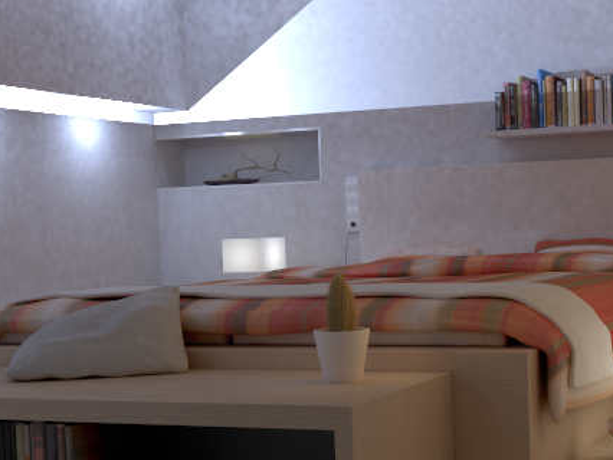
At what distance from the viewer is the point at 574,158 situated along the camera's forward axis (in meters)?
6.24

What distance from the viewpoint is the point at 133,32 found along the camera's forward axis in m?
6.76

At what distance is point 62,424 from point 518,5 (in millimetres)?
3909

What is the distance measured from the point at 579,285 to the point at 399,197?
8.11ft

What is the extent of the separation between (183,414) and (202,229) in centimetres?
427

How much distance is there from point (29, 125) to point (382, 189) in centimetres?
176

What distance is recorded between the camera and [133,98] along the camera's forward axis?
22.1 feet

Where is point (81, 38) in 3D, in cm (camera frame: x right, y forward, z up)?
(-108, 636, 92)

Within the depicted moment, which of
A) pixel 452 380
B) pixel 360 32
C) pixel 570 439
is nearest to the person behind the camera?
pixel 452 380

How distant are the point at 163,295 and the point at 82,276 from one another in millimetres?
2957

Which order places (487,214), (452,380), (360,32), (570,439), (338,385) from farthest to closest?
1. (360,32)
2. (487,214)
3. (570,439)
4. (452,380)
5. (338,385)

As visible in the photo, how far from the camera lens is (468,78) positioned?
648 cm

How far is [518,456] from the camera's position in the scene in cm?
325

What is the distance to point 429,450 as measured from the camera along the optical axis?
3169 millimetres

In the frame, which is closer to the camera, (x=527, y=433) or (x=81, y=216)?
(x=527, y=433)

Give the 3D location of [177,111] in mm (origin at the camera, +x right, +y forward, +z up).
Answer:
(-708, 7221, 654)

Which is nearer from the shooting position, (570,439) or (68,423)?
(68,423)

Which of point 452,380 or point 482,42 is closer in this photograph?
point 452,380

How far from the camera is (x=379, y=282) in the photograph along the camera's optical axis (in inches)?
178

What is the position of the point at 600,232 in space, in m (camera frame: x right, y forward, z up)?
(1.42, 6.08, -0.01)

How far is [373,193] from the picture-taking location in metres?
6.61

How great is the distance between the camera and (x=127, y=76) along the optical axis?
669 centimetres

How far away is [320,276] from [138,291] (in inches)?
65.9
